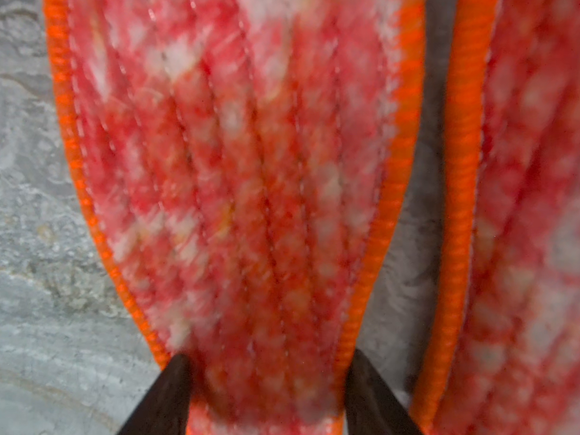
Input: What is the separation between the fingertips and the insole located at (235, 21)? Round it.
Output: about 9 cm
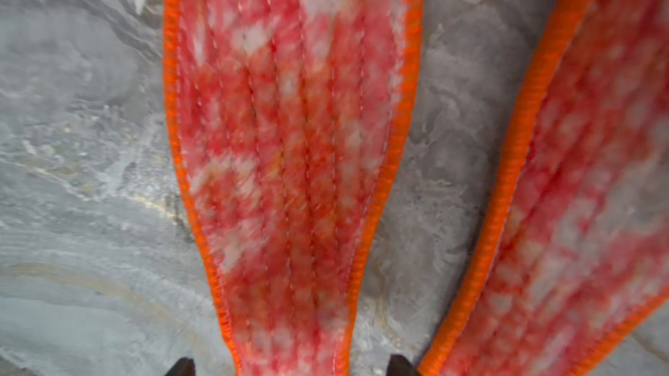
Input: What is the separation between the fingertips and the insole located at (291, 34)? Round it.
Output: about 10 cm
